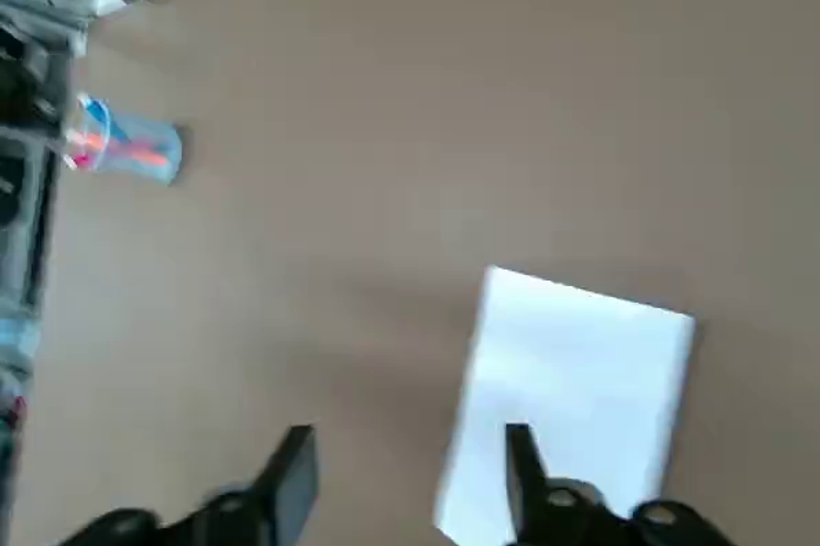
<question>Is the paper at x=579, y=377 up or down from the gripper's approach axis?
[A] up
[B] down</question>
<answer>[B]</answer>
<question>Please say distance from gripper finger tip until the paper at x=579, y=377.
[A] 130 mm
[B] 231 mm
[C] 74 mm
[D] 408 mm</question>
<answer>[B]</answer>
